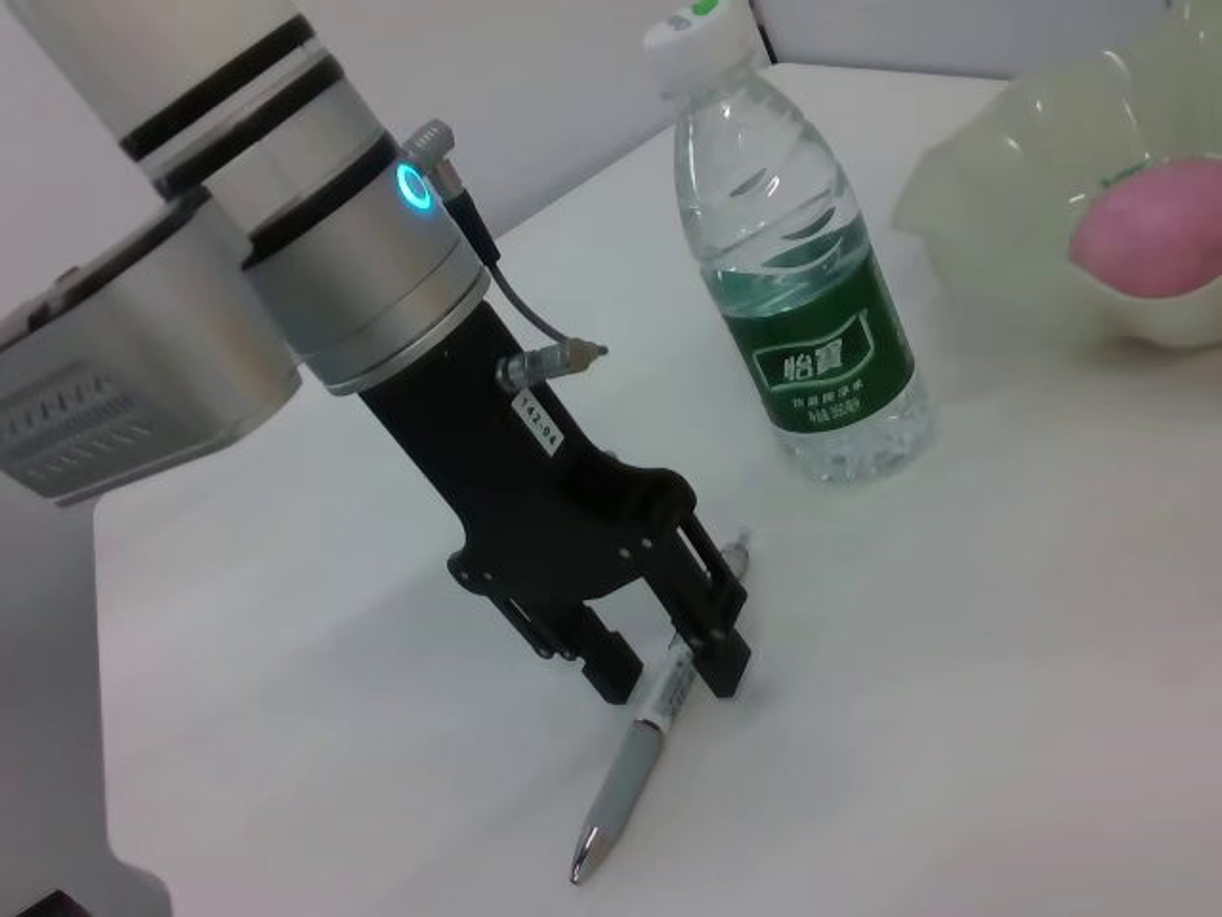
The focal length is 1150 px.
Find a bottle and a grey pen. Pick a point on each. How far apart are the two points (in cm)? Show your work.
Bottle: at (802, 287), depth: about 39.3 cm
Grey pen: at (640, 767), depth: about 36.7 cm
Gap in the image plane: about 16.5 cm
Depth gap = 39.3 - 36.7 = 2.6 cm
Total distance = sqrt(gap in the image plane^2 + depth gap^2) = sqrt(16.5^2 + 2.6^2) = 16.7 cm
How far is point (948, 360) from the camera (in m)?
0.479
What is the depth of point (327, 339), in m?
0.286
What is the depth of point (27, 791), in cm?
85.4
